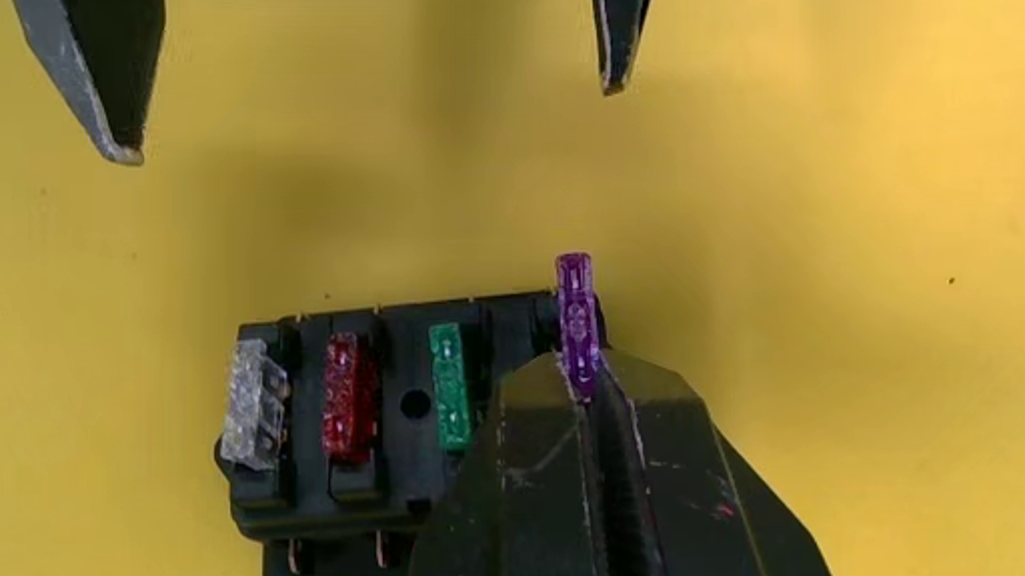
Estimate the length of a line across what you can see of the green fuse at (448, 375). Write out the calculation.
Physical span ≈ 2.0 cm
Opposite edges: (444, 325), (456, 450)
Apparent span = √((456 − 444)² + (450 − 325)²) = 126 px
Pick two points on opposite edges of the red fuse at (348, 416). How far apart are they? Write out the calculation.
Physical span ≈ 2.0 cm
Opposite edges: (347, 463), (352, 335)
Apparent span = √((352 − 347)² + (463 − 335)²) = 128 px
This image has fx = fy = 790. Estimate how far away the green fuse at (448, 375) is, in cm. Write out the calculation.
Depth = focal length × physical span ÷ apparent span = 790 × 2.0 ÷ 126 = 12.5 cm
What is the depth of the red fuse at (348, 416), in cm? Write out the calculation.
Depth = focal length × physical span ÷ apparent span = 790 × 2.0 ÷ 128 = 12.3 cm
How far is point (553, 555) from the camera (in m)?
0.063
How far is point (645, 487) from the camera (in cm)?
6.9
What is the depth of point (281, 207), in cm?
16.4
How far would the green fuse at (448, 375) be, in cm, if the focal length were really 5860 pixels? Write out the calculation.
Depth = focal length × physical span ÷ apparent span = 5860 × 2.0 ÷ 126 = 93.0 cm
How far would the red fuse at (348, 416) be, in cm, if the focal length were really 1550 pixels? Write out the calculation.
Depth = focal length × physical span ÷ apparent span = 1550 × 2.0 ÷ 128 = 24.2 cm
